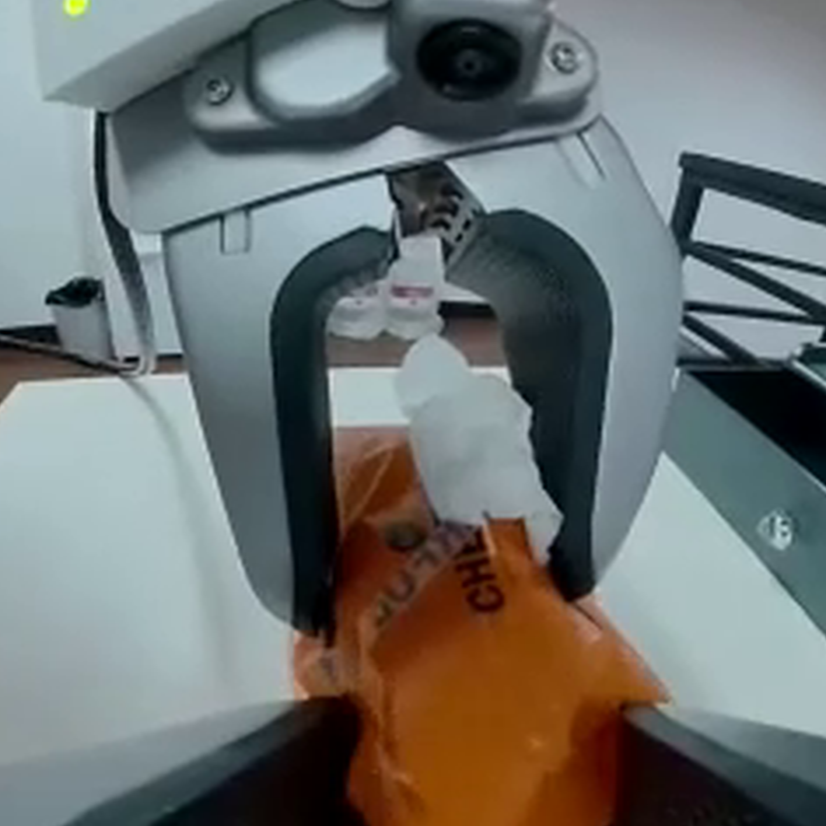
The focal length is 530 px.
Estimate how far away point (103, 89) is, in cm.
7.7
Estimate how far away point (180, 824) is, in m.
0.049
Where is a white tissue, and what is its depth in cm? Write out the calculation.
Location: (467, 435)
Edge pixels: (415, 468), (525, 435)
Size in the image = √((525 - 415)² + (468 - 435)²) = 115 px
Physical size ≈ 2.7 cm
Depth = focal length · physical size / size in the image = 530 · 2.7 / 115 = 12.4 cm
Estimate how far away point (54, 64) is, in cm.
6.7
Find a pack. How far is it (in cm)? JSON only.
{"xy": [467, 740], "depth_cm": 9.4}
